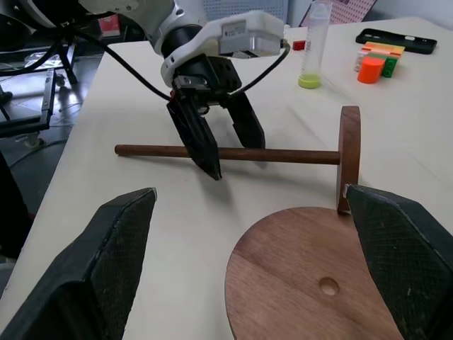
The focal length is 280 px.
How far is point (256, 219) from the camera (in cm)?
24.9
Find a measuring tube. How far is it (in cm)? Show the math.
Pixel: (320, 12)
Edge pixels: (306, 42), (324, 45)
Span in the image = sqrt((324 - 306)**2 + (45 - 42)**2) = 18 px
Actual span ~ 2.8 cm
Distance from the camera = focal length * actual span / span in the image = 280 * 2.8 / 18 = 43.6 cm
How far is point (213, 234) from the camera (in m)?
0.238
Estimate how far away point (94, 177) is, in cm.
29.8
